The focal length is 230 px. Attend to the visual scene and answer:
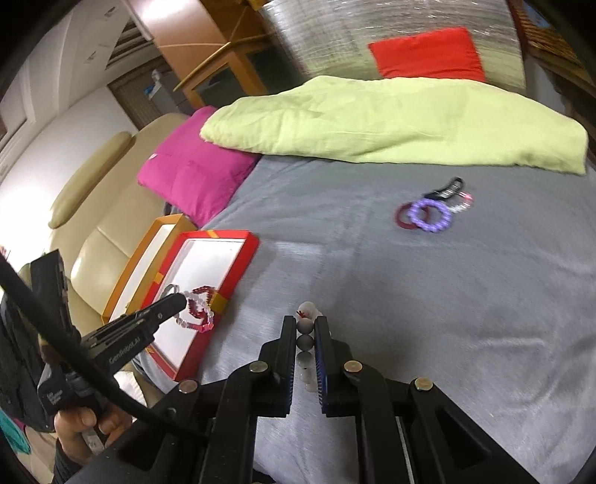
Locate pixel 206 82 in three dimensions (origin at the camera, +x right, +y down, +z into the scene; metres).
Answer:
(-0.436, -0.827, 0.738)

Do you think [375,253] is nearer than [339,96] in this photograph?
Yes

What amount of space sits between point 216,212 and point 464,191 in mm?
521

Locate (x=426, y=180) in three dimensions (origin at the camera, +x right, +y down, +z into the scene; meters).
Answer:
(0.201, -0.133, 0.313)

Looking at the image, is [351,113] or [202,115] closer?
[351,113]

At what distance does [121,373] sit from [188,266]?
332mm

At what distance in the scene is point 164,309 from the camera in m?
0.185

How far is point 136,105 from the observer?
257.0 cm

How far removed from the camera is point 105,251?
1.773 feet

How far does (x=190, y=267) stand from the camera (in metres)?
0.443

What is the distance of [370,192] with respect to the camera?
34.8 cm

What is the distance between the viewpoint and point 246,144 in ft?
1.540

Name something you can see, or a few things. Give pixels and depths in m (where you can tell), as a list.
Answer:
- pink-and-clear bracelet (196, 315)
- grey bed (428, 298): 0.214 m

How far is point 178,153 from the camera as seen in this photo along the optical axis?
0.537 metres

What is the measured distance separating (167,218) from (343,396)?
2.210ft

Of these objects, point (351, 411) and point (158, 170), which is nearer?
point (351, 411)

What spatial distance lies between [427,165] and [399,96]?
0.159m

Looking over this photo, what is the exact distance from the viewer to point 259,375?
0.070 meters
